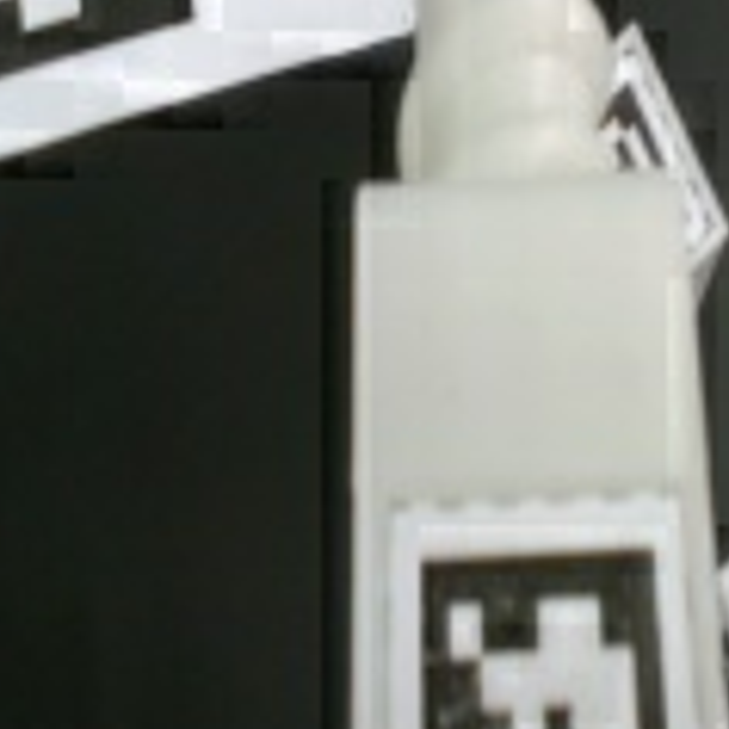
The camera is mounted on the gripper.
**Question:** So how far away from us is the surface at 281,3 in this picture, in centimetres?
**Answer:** It's roughly 22.6 centimetres from the lens.

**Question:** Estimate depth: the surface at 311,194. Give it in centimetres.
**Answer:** I'd say 21.5 centimetres.

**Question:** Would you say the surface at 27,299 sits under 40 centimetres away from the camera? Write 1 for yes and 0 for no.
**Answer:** 1

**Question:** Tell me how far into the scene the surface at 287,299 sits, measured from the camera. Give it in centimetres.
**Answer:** Estimated at 21.0 centimetres.

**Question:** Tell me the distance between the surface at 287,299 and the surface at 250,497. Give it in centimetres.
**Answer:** They're about 2.6 centimetres apart.

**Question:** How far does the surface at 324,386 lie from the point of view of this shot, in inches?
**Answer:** Approximately 8.1 inches.

